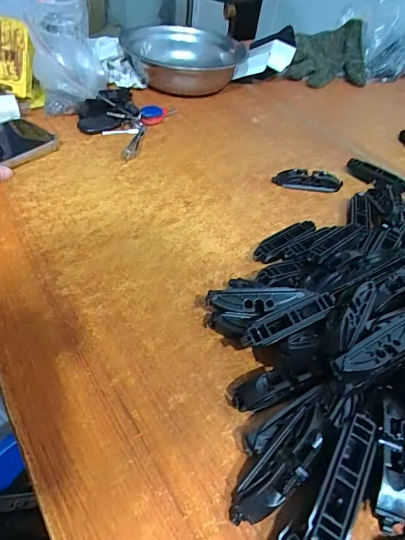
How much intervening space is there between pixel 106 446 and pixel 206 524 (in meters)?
0.073

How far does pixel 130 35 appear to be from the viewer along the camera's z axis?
619mm

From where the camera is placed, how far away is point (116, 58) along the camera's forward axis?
1.923 ft

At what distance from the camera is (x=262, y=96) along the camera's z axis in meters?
0.626

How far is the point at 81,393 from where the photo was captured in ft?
0.841

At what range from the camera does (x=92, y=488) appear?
22.0cm

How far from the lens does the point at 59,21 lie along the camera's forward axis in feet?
1.825

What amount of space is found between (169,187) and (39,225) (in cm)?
14.5

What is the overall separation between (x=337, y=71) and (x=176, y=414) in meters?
0.687

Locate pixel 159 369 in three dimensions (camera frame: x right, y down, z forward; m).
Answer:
(-0.031, 0.071, 0.275)

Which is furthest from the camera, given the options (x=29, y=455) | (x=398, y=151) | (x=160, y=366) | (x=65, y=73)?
(x=398, y=151)

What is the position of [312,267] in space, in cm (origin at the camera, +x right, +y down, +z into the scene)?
(9.3, -0.2, 32.7)

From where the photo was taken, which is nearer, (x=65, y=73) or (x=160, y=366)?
(x=160, y=366)

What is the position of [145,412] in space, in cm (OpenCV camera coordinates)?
(-3.8, 9.3, 25.3)

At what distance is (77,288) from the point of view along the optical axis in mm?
319

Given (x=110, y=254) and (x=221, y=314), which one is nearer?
(x=221, y=314)

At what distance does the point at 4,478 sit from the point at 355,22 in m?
0.930

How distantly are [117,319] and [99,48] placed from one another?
519 mm

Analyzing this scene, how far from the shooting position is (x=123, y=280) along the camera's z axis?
32.8 centimetres

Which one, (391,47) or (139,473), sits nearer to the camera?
(139,473)

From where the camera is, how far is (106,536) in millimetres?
205

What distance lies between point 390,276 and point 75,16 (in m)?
0.562

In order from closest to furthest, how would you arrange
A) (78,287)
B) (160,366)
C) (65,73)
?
1. (160,366)
2. (78,287)
3. (65,73)
